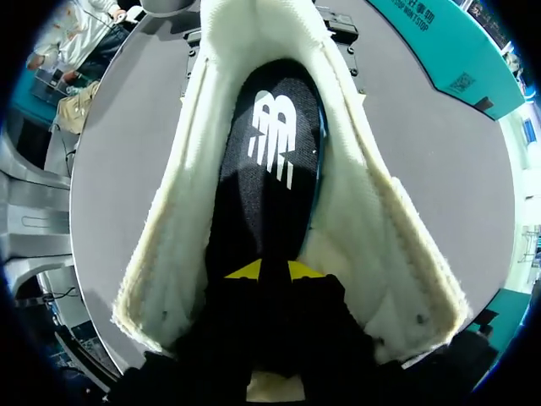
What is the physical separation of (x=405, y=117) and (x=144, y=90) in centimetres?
32.5

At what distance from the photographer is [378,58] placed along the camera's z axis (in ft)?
0.48

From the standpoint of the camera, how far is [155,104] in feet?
0.53

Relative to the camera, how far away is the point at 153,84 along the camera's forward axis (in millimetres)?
167

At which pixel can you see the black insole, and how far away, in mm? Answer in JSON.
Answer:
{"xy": [269, 151], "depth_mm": 112}

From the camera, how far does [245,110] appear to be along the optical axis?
0.11m

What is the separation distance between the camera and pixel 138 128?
16.0 cm

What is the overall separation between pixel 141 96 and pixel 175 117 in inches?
3.71

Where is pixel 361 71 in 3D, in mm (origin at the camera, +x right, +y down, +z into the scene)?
(96, -136, 146)

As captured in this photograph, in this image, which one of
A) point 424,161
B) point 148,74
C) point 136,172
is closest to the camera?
point 424,161

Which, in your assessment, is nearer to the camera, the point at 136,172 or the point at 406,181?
the point at 406,181

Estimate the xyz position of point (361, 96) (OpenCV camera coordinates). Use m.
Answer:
(0.057, -0.064, 0.095)

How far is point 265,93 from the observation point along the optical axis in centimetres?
10.7

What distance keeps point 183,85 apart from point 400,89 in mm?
216

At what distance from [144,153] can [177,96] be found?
7.3cm

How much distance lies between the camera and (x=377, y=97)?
142 mm

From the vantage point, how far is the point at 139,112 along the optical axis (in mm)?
163

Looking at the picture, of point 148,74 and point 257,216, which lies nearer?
point 257,216
